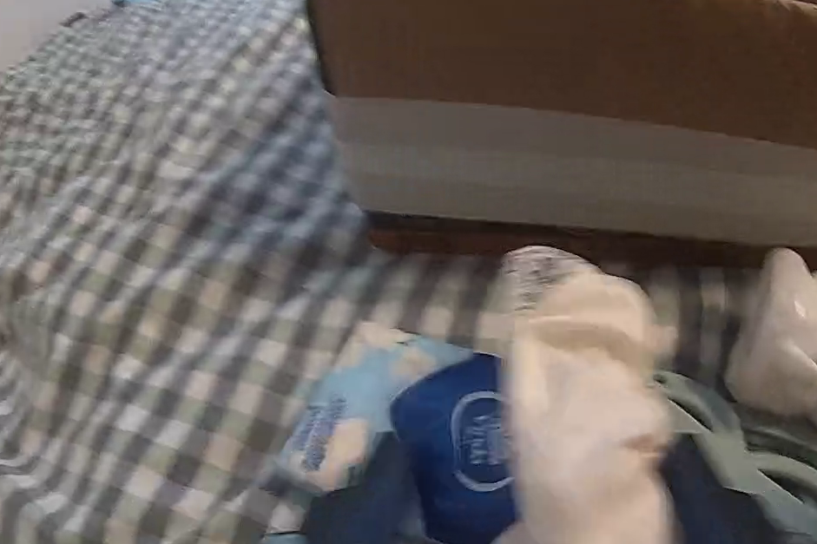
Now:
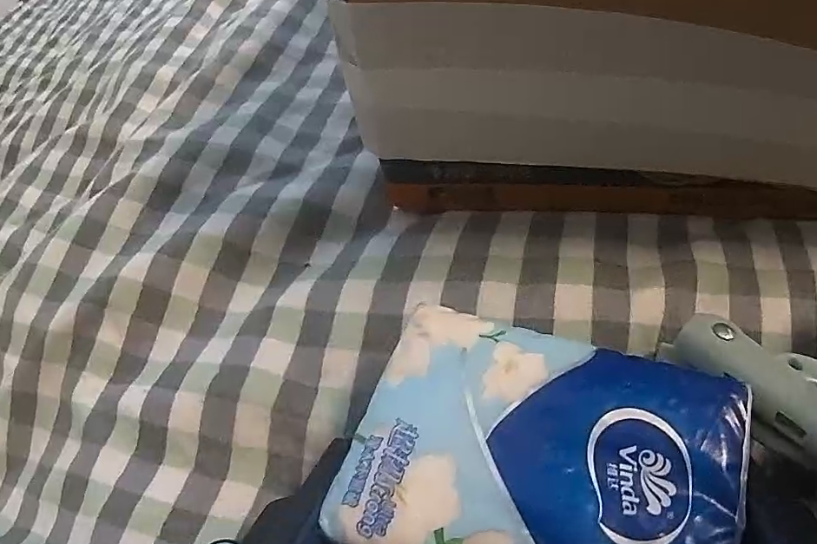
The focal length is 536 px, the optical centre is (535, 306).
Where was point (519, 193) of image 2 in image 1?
[467, 241]
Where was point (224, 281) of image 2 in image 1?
[239, 296]
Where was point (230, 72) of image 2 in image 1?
[253, 125]
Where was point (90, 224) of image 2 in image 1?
[136, 243]
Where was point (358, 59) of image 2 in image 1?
[344, 138]
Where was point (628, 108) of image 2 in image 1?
[543, 177]
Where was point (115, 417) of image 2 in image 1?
[142, 387]
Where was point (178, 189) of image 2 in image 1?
[207, 221]
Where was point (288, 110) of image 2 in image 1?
[297, 162]
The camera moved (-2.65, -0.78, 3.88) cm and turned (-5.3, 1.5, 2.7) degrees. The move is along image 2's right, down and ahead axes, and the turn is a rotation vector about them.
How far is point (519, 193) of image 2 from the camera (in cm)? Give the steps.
In image 1: (467, 241)
Lens distortion: small
With the camera's turn undone = (467, 241) rotated by (5.3, -1.5, -2.7) degrees = (447, 193)
Parallax in x = 447 - 519 = -72 px
Pixels from centre = 447 - 535 = -88 px
Depth = (focal length * move right - pixels from centre * move ahead) / parallax = (536 * (-2.65) - (-88) * 3.88) / (-72) = (-1420.4 - (-341.44)) / (-72) = -1078.96 / (-72) = 15.0 cm
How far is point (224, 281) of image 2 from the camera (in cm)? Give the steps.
In image 1: (239, 296)
Lens distortion: too large to triangulate
Depth ≈ 13.6 cm
